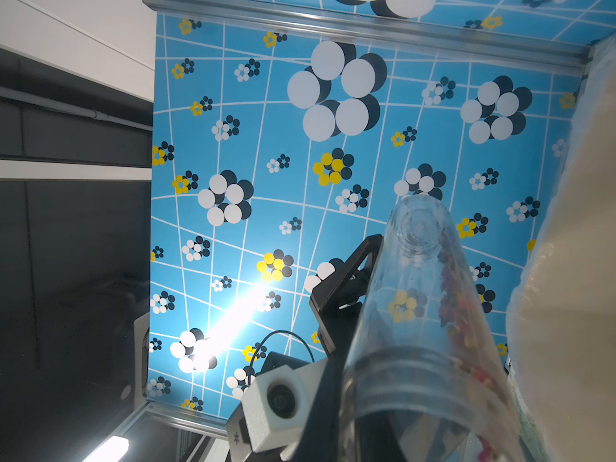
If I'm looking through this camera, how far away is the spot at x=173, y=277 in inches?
31.5 inches.
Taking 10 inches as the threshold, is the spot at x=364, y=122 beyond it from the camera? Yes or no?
Yes.
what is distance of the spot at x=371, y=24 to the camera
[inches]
21.2 inches.
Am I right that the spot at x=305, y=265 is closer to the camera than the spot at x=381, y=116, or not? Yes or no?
No.
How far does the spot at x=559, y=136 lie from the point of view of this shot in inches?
19.3 inches.
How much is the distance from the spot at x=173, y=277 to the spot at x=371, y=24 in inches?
31.4 inches.
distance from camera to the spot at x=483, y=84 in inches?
20.1 inches.
